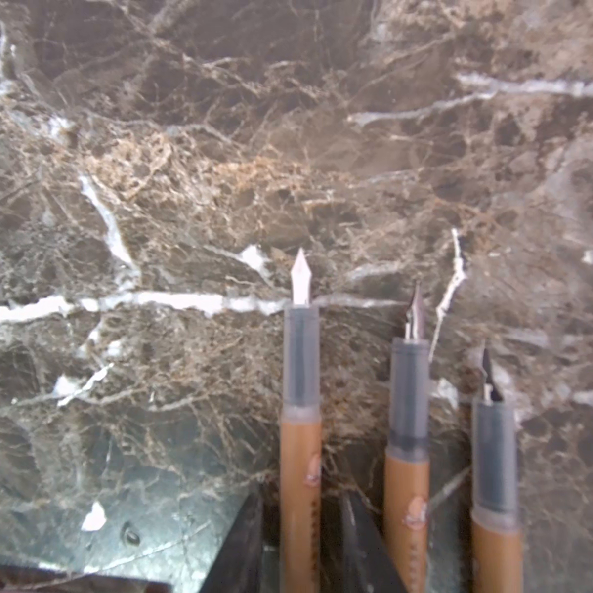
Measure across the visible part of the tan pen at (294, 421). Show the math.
Actual size ~ 1.2 cm
Endpoints: (280, 421), (321, 421)
Size in the image = 321 - 280 = 41 px
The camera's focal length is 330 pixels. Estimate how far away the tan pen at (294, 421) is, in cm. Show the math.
Depth = focal length * actual size / size in the image = 330 * 1.2 / 41 = 9.7 cm
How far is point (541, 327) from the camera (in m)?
0.10
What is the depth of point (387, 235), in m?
0.11
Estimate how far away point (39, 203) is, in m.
0.11
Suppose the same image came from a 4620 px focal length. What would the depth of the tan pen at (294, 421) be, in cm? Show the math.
Depth = focal length * actual size / size in the image = 4620 * 1.2 / 41 = 135.2 cm
